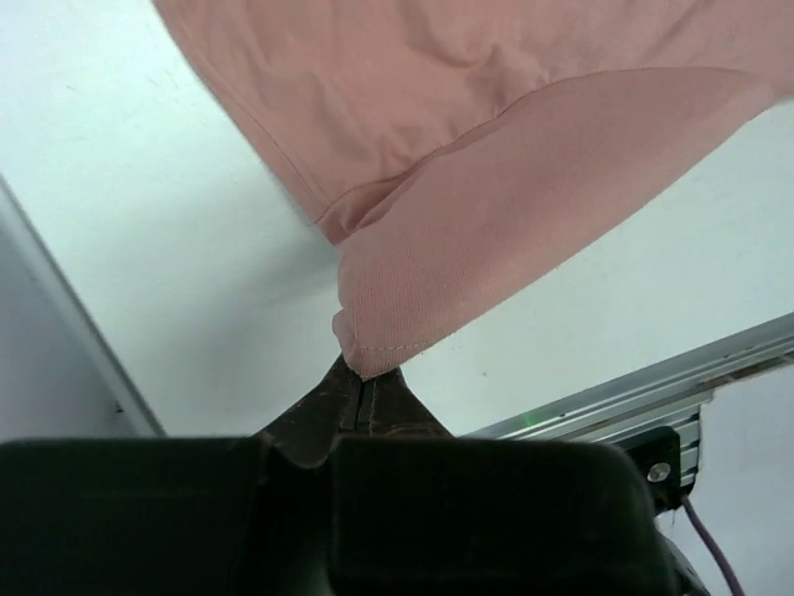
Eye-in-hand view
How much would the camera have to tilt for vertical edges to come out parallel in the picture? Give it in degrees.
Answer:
65
